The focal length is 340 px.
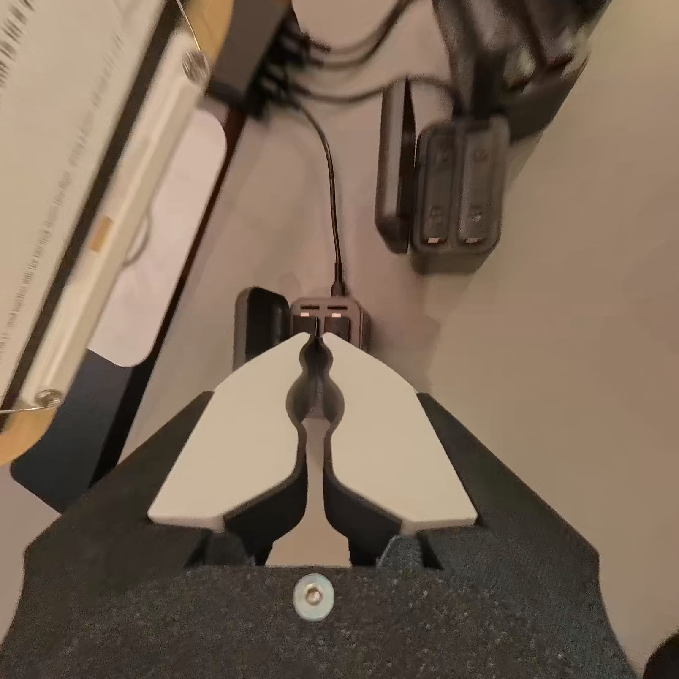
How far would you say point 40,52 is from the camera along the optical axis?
0.471ft

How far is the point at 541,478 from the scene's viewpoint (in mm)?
227

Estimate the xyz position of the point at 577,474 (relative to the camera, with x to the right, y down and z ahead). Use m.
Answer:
(0.152, 0.089, 0.223)

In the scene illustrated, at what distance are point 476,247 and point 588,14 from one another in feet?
0.55

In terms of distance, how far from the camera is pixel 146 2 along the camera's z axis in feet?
0.53

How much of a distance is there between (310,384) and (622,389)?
0.20 metres

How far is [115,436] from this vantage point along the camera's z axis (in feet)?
0.97

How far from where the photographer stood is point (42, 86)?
14.7 cm

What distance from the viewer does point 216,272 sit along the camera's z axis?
11.15 inches

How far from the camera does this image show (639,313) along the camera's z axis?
224mm

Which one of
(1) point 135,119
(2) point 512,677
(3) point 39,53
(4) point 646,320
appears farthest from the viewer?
(4) point 646,320

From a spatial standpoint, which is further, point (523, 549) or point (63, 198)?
point (63, 198)

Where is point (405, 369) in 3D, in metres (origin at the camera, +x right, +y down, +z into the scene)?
(0.046, 0.024, 0.249)

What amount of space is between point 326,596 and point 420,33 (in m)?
0.33

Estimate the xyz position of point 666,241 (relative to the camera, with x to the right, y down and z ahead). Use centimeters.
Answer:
(19.6, -5.7, 22.4)

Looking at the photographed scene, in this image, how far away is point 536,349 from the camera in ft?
0.77

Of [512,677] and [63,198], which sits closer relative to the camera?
[512,677]

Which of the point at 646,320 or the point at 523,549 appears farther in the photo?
the point at 646,320

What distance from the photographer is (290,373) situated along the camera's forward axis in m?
0.10

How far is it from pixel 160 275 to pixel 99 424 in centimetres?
15.0

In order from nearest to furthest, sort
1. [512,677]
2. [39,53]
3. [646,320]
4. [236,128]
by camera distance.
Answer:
[512,677], [39,53], [646,320], [236,128]

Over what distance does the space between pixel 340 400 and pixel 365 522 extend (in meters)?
0.03

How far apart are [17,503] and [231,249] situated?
0.34 metres
